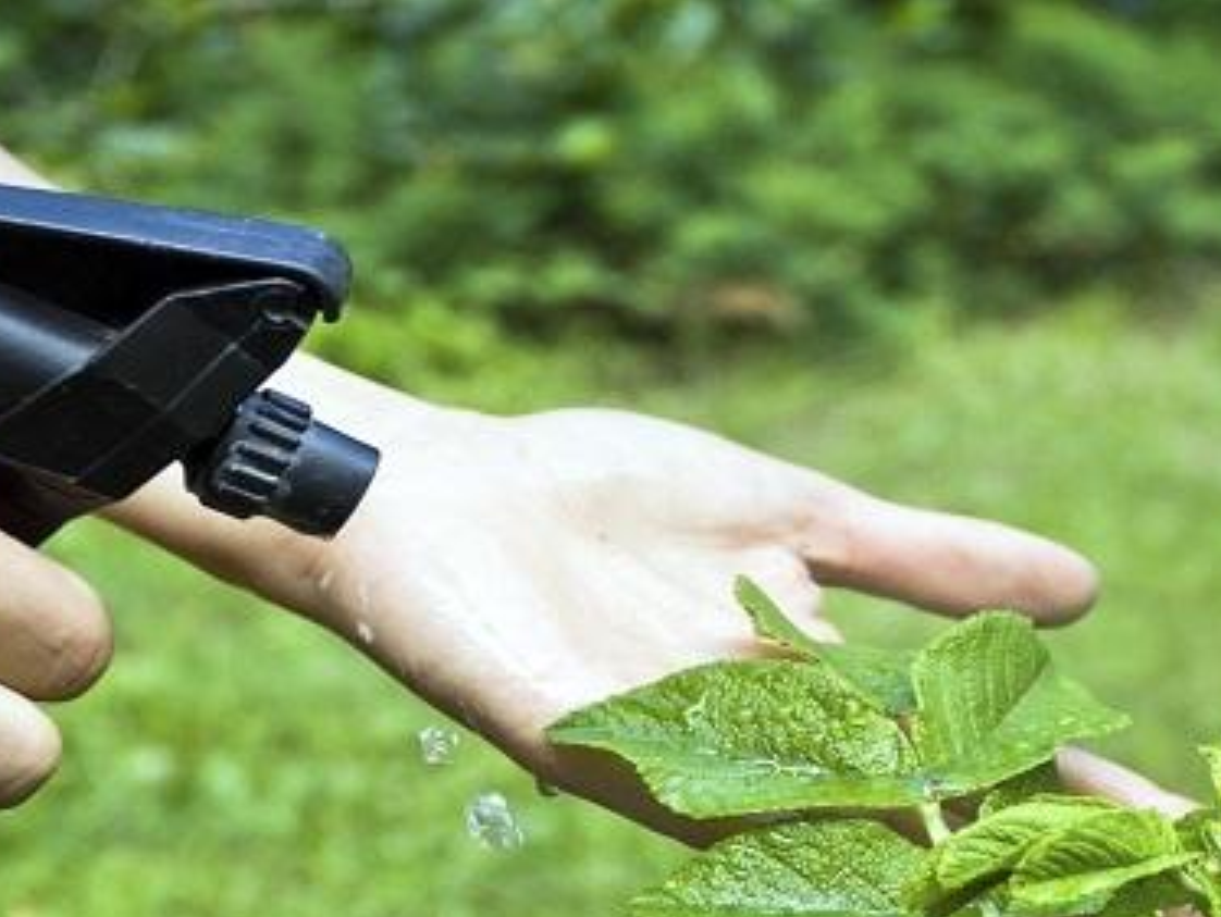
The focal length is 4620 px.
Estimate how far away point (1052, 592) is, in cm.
95.0
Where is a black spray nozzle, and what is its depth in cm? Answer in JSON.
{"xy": [27, 376], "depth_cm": 73.4}
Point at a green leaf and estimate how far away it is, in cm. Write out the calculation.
Position in the image: (752, 742)
Endpoints: (556, 722), (912, 758)
Apparent size = sqrt((912 - 556)^2 + (758 - 722)^2) = 358 px
True size: about 5.6 cm
Distance from the camera = focal length * true size / apparent size = 4620 * 5.6 / 358 = 72.3 cm
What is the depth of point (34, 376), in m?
0.733
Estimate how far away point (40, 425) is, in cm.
73.7
